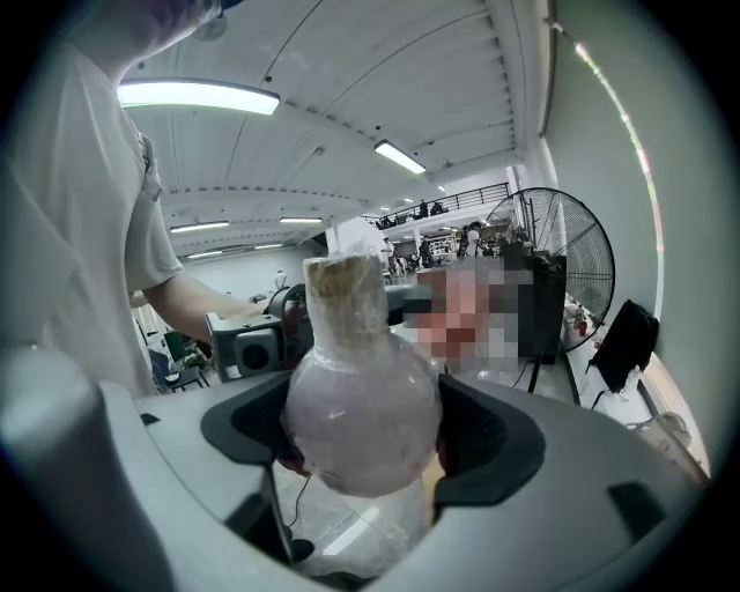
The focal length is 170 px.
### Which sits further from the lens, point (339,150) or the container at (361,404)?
point (339,150)

